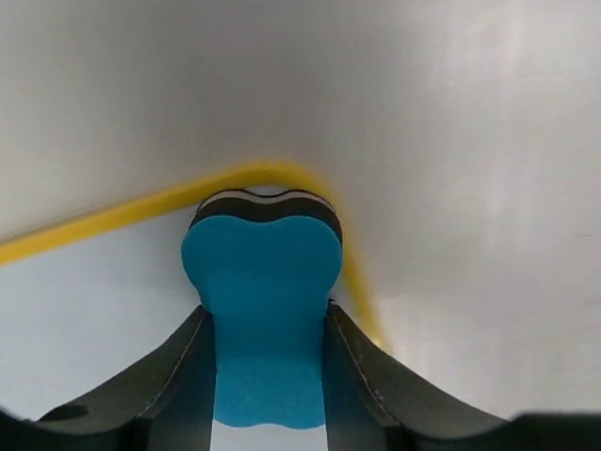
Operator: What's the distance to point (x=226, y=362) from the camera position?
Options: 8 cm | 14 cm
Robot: 14 cm
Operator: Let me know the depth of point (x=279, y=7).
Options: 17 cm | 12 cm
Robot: 12 cm
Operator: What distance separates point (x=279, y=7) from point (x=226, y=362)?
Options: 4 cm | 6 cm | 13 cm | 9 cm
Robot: 9 cm
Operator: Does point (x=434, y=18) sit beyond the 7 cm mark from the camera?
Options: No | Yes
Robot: Yes
